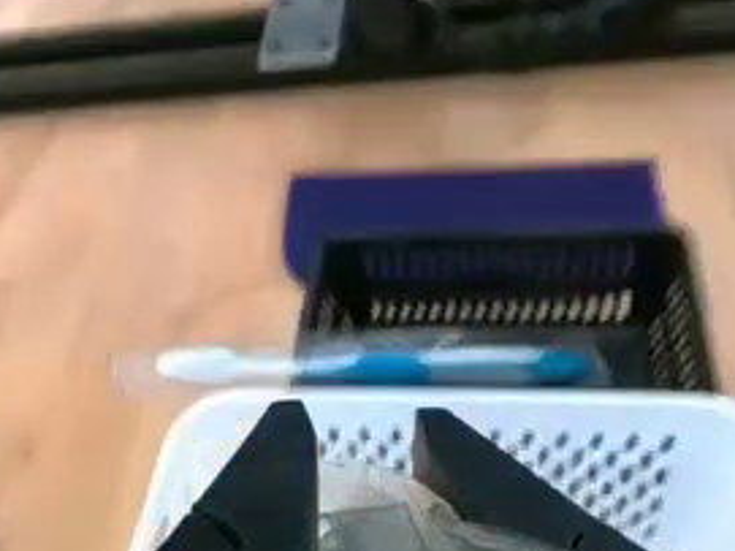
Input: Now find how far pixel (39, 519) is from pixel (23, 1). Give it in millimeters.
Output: ~470 millimeters
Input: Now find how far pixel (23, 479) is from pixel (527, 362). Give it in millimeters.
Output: ~229 millimeters
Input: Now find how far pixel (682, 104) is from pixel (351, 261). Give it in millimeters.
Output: ~229 millimeters
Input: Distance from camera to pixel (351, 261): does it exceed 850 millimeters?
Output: no
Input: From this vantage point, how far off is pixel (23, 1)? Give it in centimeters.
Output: Around 68.0 centimeters.
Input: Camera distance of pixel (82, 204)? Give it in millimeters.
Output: 506 millimeters, roughly.
